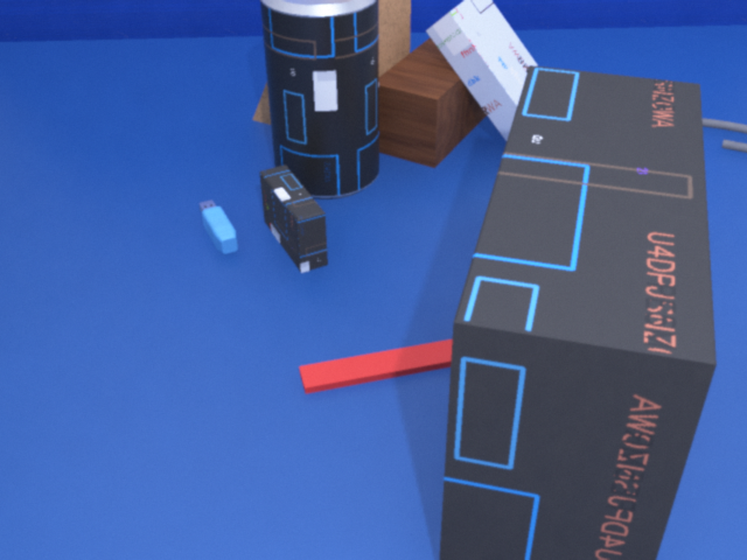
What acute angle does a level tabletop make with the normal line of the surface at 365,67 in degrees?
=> 0°
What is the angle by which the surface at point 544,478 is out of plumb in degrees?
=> 0°
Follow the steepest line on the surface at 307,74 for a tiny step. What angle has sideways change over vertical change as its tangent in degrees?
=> 0°
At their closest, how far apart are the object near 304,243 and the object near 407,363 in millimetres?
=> 76 mm
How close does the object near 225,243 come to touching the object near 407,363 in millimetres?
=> 105 mm
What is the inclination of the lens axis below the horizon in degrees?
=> 38°
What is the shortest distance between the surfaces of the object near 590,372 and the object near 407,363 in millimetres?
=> 7 mm
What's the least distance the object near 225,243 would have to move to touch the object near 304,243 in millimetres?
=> 22 mm
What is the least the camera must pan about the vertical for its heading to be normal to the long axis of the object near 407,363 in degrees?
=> 14°
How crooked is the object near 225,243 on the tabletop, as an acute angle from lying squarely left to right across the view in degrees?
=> 65°
